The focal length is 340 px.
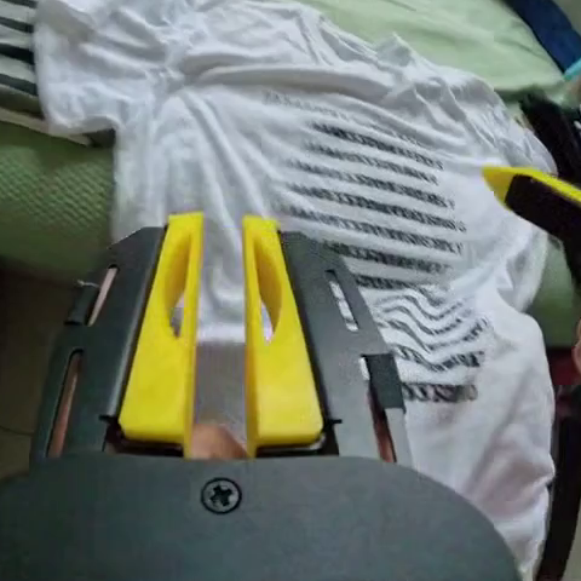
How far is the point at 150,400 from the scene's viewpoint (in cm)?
6.7

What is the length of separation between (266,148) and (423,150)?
235 millimetres

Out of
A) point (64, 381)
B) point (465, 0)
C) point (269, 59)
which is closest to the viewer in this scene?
point (64, 381)

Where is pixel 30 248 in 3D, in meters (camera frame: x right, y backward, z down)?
(-0.260, -0.275, -0.034)

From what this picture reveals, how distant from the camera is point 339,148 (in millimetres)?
386

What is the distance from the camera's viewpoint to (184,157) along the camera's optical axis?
1.022ft

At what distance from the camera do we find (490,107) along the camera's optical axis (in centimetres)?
55.3

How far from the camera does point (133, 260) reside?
93 millimetres

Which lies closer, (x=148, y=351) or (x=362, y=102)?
(x=148, y=351)

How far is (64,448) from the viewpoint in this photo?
0.183ft

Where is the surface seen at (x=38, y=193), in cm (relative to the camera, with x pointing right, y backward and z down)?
(-23.8, -25.3, -8.7)

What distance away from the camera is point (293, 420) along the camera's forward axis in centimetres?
7.1

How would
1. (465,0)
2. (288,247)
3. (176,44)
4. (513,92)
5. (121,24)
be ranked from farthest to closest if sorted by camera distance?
(465,0), (513,92), (176,44), (121,24), (288,247)

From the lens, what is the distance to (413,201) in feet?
1.329

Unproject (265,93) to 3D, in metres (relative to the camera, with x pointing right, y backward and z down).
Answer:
(-0.023, -0.359, -0.233)

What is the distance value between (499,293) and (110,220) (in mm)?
491

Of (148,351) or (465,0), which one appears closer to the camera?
(148,351)

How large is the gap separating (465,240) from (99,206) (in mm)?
440

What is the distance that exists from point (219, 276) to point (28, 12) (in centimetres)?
37.4

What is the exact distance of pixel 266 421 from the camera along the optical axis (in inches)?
2.74

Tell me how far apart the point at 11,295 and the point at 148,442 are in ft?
2.663

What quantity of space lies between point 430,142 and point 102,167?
17.48 inches
